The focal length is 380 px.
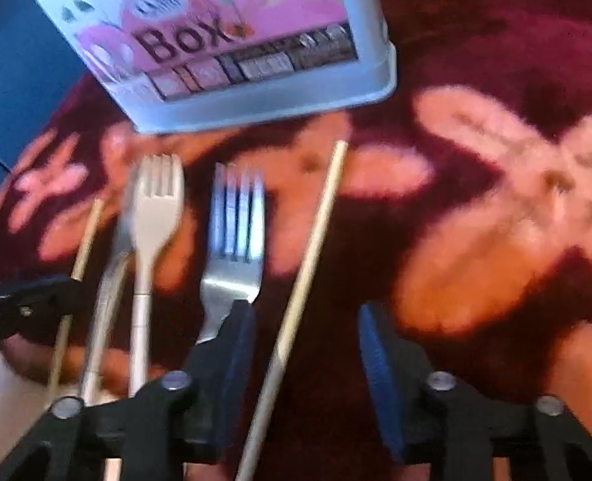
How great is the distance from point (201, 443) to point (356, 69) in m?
0.180

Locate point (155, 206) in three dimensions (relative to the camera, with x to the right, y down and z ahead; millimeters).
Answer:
(-74, -17, 188)

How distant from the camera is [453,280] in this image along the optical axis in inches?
5.02

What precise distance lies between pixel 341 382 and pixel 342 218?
6.8 cm

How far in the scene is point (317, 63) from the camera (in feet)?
0.587

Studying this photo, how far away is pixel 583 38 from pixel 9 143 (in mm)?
804

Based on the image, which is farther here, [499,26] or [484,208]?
[499,26]

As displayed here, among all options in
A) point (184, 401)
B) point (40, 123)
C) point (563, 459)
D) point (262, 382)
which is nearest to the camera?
point (563, 459)

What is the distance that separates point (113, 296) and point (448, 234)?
0.521 ft

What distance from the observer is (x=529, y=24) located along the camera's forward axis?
188 millimetres

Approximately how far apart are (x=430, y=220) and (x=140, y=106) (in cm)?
19.8

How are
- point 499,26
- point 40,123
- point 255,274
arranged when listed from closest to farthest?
point 255,274 → point 499,26 → point 40,123

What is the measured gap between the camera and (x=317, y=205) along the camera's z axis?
16.5 centimetres

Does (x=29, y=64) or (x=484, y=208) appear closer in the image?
(x=484, y=208)

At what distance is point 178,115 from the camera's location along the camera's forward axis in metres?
0.227

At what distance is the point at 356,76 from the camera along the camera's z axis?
0.605 ft

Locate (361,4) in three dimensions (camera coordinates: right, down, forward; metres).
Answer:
(0.031, -0.110, 0.150)

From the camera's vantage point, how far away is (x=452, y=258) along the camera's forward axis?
0.132 meters

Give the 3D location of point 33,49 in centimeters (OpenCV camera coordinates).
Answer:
(-45.7, -31.8, 46.8)

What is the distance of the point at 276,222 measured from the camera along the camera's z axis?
0.549 ft

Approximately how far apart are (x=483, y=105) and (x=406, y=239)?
9.2 cm

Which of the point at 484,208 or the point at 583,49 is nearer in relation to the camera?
the point at 484,208

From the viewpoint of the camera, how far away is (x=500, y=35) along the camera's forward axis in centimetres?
19.1
